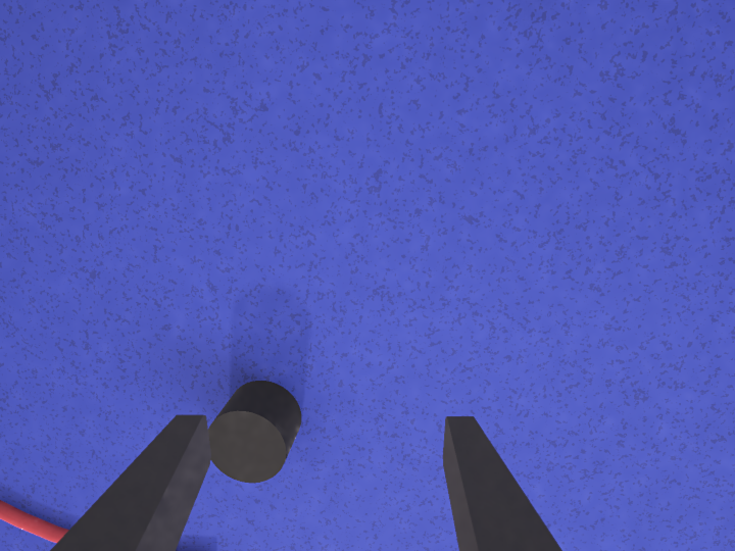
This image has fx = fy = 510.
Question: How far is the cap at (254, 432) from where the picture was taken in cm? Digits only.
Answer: 17.9

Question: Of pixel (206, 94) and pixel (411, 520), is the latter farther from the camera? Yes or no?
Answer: Yes.

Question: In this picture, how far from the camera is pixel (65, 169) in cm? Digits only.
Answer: 18.4

